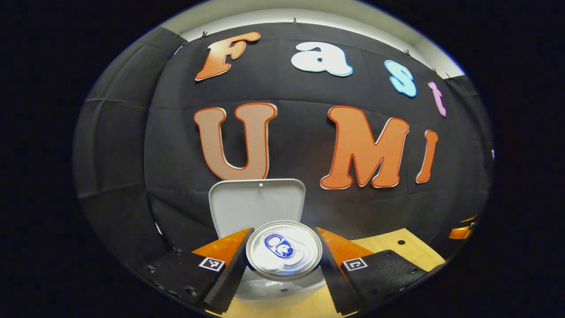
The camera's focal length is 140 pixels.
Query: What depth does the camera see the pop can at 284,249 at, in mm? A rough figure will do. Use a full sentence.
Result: The depth at the pop can at 284,249 is 96 mm.
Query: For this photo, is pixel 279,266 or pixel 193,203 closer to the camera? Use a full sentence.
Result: In this photo, of pixel 279,266 and pixel 193,203, the one closer to the camera is pixel 279,266.
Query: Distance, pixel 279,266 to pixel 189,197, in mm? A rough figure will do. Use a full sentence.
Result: Going straight from pixel 279,266 to pixel 189,197 covers 606 mm.
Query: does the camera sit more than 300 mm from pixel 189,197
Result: yes
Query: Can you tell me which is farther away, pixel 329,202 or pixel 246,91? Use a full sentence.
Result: Of the pair pixel 329,202 and pixel 246,91, the one farther out is pixel 329,202.
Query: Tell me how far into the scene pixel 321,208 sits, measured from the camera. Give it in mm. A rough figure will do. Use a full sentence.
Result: The photo places pixel 321,208 at a depth of 524 mm.
